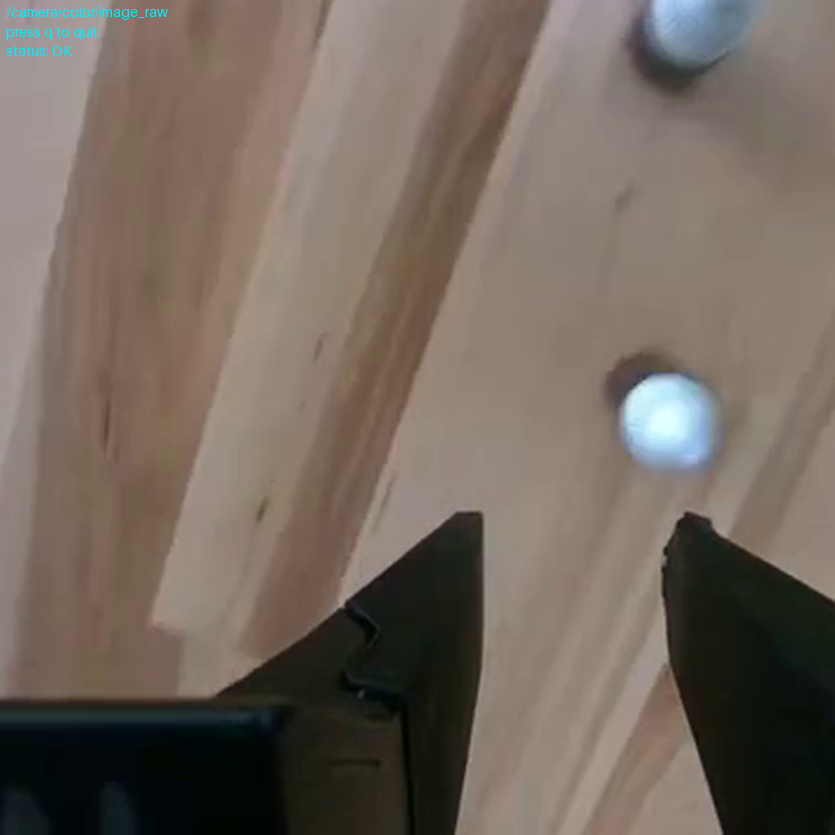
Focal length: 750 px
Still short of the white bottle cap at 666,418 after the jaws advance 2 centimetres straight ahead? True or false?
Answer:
true
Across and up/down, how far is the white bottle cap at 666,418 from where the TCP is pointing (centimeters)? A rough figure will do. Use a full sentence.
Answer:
To point right at the white bottle cap at 666,418, I need to shift 2 centimetres right and 1 centimetre up.
